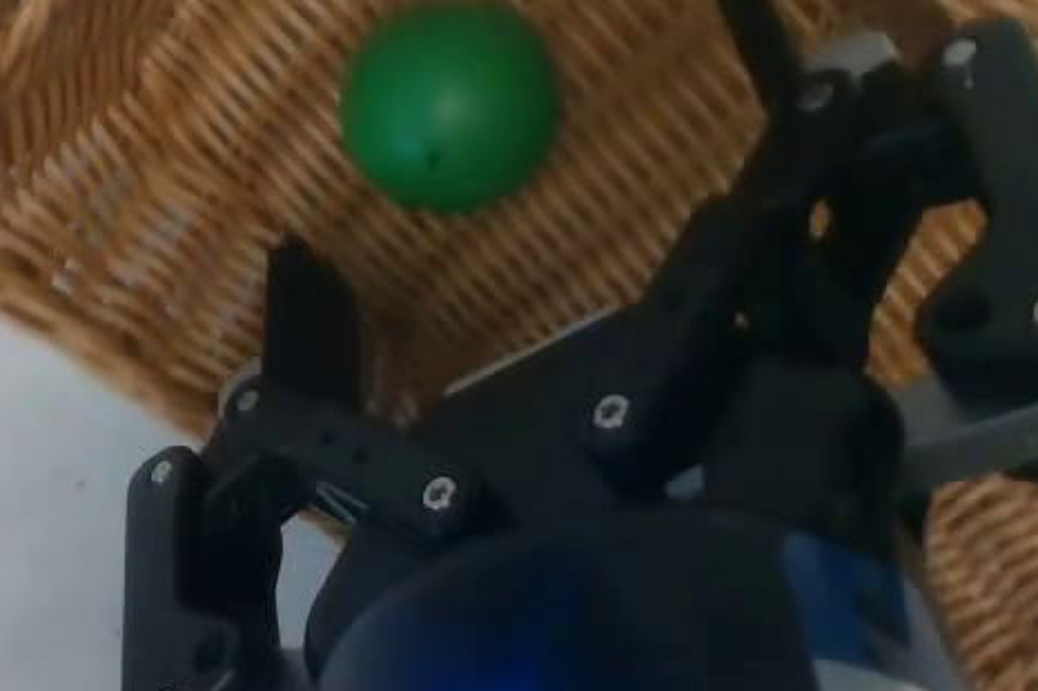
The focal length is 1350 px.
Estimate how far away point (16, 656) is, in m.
0.46
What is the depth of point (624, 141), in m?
0.30
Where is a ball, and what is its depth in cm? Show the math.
Pixel: (453, 103)
Endpoints: (339, 106), (562, 106)
Apparent span = 562 − 339 = 223 px
Actual span ≈ 4.5 cm
Depth = focal length × actual span ÷ apparent span = 1350 × 4.5 ÷ 223 = 27.2 cm
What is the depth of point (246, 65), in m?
0.30
